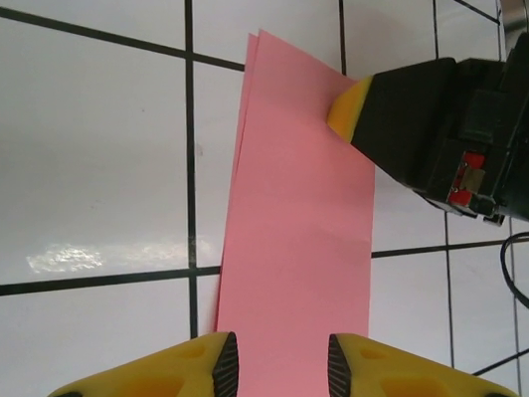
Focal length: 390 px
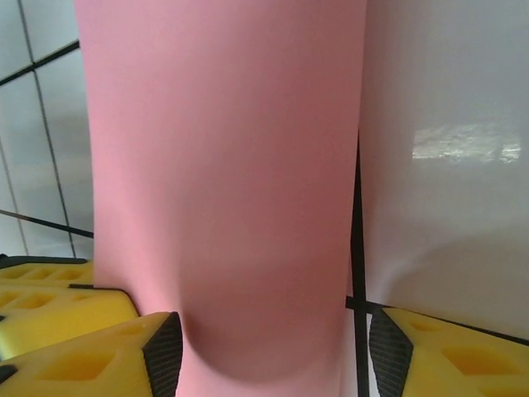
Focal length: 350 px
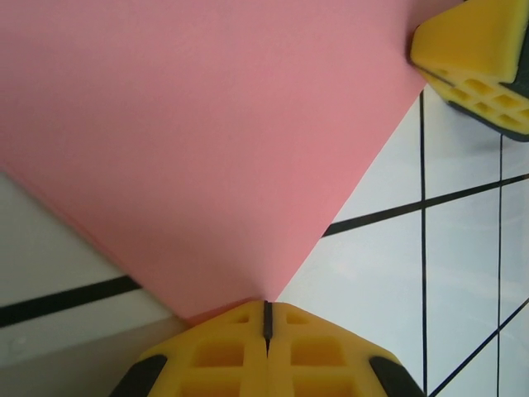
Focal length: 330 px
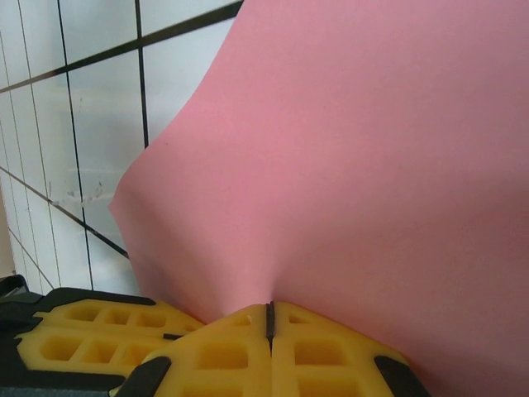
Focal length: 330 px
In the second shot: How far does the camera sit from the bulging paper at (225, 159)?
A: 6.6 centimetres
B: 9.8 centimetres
B
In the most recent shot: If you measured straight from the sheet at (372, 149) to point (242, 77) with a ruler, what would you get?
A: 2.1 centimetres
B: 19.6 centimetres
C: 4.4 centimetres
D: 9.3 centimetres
C
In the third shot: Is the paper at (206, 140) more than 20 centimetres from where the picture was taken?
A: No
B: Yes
A
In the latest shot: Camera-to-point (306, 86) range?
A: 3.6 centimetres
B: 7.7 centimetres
B
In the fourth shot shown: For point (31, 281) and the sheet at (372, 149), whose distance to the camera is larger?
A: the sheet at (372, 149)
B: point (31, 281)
B
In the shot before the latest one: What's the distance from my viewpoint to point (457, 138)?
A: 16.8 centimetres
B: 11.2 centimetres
A
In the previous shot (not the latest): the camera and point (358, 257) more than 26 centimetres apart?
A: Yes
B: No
B
